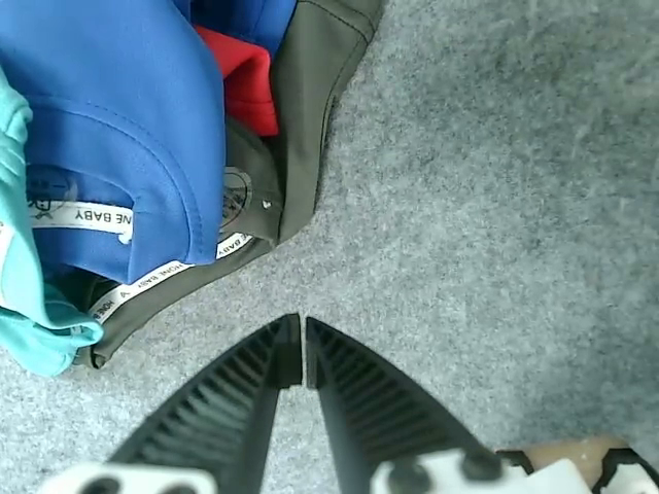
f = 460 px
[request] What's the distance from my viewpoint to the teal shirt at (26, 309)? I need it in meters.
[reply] 0.173
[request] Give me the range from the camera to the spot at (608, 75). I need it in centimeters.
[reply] 20.4
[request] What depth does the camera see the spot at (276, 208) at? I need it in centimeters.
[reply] 21.9
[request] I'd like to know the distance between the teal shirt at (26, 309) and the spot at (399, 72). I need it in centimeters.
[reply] 18.5
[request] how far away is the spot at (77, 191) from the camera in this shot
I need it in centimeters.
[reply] 16.8
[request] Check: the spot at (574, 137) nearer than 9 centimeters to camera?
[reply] No
